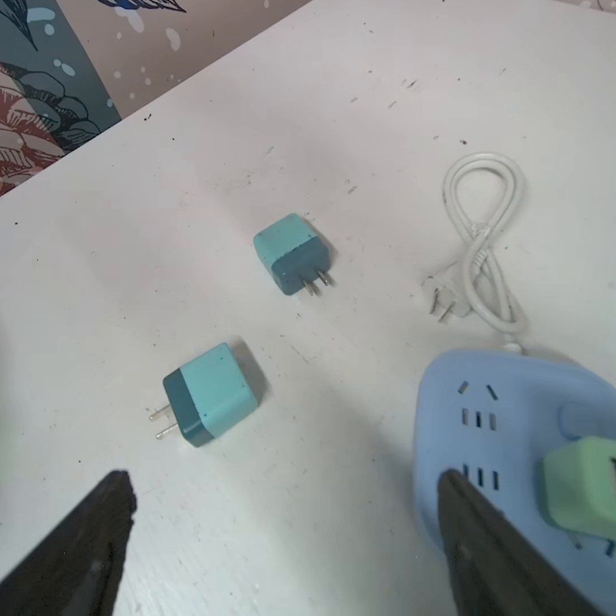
Query: From the camera's view, a person staring at the round blue socket hub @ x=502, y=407 hears 'look at the teal plug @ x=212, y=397'. Which way do they turn, left or right?
Result: left
Query: In a vertically flipped version of this photo, is the round blue socket hub on the right or left?
Result: right
Query: If the gripper is at the image centre, which way, right or left, must it move in the image to get away from the teal plug?
Result: right
Query: A horizontal line sweeps up the photo from the bottom edge. Which of the blue socket block @ x=294, y=253 or the round blue socket hub does it touch first?
Result: the round blue socket hub
